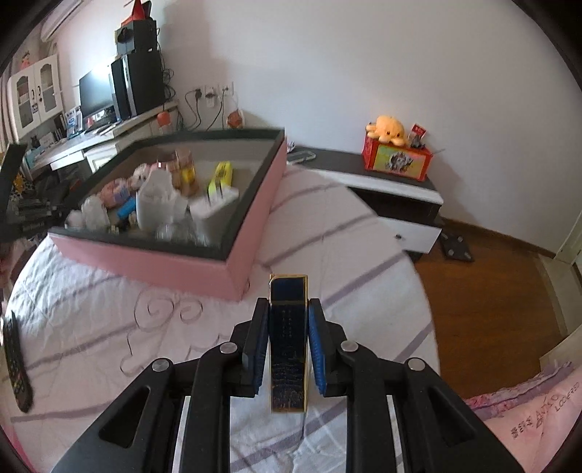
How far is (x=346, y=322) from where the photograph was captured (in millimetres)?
151

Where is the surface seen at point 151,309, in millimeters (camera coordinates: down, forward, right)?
(50, 155, -111)

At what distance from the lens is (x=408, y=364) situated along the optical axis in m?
0.062

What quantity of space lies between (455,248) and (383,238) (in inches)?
54.36

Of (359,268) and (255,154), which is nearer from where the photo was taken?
(359,268)

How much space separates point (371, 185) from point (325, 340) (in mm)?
929

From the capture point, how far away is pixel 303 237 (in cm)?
21.0

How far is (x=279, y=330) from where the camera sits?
4.13 inches

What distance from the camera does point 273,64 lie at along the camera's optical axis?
836mm

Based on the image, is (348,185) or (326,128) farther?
(326,128)

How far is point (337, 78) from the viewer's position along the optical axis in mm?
846

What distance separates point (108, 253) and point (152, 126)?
1.106 meters

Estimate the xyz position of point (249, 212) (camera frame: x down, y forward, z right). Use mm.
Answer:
(-27, 164, -28)

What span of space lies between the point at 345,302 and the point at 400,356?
59mm

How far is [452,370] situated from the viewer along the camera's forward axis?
67.6 cm

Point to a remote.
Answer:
[14,360]

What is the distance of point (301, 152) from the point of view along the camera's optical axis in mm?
1080
